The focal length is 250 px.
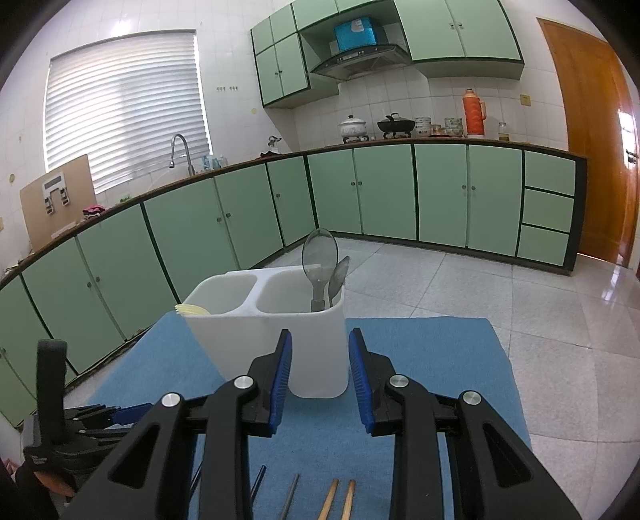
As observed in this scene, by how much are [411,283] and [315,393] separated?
1175mm

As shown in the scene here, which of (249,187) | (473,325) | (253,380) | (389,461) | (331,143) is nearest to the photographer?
(253,380)

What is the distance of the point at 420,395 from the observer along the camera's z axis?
6.8 cm

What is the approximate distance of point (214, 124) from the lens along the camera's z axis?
1696 mm

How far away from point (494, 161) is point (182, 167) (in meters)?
2.140

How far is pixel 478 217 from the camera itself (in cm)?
128.2

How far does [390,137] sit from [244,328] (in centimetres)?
192.5

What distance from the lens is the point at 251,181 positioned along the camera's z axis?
156.3 centimetres

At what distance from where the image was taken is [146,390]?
0.254 m

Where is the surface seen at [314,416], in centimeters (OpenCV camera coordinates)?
(-0.6, 14.4, 21.6)

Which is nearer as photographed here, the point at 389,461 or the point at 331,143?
the point at 389,461

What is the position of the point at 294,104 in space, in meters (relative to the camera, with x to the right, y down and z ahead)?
(-0.275, -1.754, 2.129)

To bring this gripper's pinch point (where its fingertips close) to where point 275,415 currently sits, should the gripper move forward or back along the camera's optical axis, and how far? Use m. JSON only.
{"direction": "back", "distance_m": 0.063}

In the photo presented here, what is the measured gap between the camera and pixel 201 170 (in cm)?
172.5

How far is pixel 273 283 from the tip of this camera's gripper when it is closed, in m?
0.111

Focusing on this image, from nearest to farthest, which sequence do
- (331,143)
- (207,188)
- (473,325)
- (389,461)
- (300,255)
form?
(389,461)
(473,325)
(207,188)
(300,255)
(331,143)

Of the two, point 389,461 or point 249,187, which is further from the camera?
point 249,187

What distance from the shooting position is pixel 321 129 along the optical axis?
7.366ft

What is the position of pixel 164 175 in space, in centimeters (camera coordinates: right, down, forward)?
(-117.5, -72.9, 147.1)

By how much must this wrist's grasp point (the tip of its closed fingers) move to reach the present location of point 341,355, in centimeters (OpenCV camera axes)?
(1.7, 3.5, 7.4)

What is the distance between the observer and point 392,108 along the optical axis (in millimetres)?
1720

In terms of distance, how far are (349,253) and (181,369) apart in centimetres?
157.0

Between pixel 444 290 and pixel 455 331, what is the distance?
1.012 m

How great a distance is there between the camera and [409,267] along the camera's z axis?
1444 millimetres

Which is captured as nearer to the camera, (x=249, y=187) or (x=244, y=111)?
(x=249, y=187)

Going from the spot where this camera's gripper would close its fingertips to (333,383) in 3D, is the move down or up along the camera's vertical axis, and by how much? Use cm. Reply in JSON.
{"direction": "down", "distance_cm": 6.9}

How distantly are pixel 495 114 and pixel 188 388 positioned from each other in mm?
2233
